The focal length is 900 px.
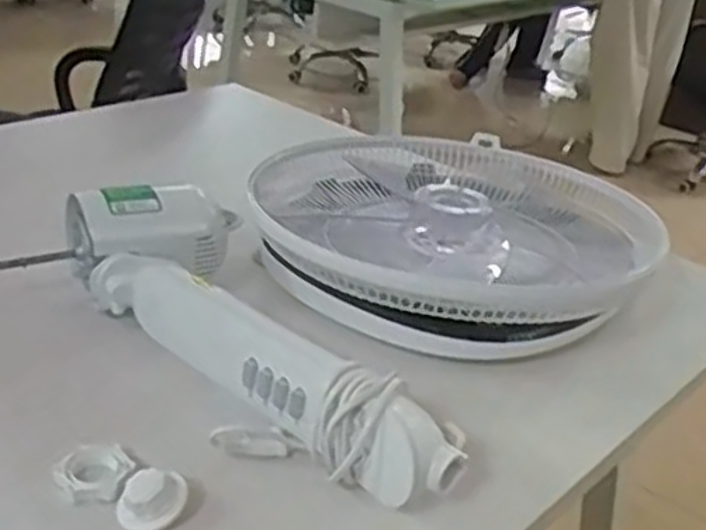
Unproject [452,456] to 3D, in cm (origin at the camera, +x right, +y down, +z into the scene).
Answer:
(7.2, 13.8, 65.5)

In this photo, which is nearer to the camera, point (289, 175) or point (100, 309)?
point (100, 309)

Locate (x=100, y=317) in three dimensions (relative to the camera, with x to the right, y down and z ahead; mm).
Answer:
(-245, 50, 890)

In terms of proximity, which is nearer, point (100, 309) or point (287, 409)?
point (287, 409)

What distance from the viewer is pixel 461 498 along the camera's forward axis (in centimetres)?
68.9

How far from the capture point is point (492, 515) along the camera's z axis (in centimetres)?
68.3

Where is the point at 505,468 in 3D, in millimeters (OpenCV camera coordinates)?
(125, 166, 739)

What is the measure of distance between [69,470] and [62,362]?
0.257 metres

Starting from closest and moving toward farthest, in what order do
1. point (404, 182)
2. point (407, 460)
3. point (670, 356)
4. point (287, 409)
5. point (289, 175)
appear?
1. point (407, 460)
2. point (287, 409)
3. point (670, 356)
4. point (289, 175)
5. point (404, 182)

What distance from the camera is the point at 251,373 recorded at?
74.7 cm

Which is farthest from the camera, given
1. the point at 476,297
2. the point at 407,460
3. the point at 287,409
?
the point at 476,297

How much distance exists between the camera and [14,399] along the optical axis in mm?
915

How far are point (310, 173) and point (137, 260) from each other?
325mm

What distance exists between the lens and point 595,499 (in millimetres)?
1364

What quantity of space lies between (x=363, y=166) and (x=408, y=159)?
0.072 meters

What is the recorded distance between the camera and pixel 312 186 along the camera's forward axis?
1.119 metres

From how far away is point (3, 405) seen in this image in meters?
0.914

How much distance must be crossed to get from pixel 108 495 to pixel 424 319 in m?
0.320

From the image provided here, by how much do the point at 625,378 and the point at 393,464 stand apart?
0.330 meters

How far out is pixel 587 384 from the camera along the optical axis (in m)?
0.879

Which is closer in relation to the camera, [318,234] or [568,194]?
[318,234]

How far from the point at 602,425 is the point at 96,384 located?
48.8cm

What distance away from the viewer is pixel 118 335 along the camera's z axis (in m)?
0.891
